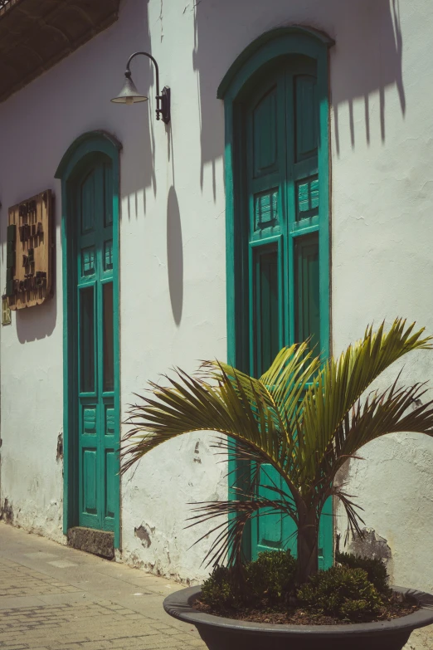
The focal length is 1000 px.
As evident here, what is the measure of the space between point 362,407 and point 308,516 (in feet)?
4.38

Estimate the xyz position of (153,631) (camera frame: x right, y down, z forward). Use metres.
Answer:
(-0.37, 1.81, 5.93)

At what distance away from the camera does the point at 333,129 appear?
5.91 metres

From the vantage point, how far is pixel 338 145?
19.2 feet

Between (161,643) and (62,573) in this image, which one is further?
(62,573)

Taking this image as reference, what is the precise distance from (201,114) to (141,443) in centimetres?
360

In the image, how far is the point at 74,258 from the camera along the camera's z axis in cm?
967

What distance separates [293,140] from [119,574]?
144 inches

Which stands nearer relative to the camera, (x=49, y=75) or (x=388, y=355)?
(x=388, y=355)

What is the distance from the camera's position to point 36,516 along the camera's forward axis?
10.2 metres

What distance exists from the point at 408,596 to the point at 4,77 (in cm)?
840

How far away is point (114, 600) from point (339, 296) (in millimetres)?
2681

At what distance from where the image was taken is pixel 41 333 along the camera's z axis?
10297 millimetres

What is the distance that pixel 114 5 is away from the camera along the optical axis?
8734 mm

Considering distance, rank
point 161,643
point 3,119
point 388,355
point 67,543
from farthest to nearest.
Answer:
point 3,119, point 67,543, point 161,643, point 388,355

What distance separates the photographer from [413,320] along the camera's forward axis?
205 inches

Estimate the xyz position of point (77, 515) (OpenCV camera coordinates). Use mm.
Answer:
(-1318, 1809, 9508)

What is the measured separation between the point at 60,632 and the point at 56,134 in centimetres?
555

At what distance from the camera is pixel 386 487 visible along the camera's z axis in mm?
5320

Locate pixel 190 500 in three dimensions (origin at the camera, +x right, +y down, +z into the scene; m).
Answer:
(-0.19, 1.28, 7.32)

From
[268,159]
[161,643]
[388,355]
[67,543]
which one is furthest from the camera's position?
[67,543]

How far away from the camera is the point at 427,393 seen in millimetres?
5078

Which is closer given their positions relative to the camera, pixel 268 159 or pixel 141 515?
pixel 268 159
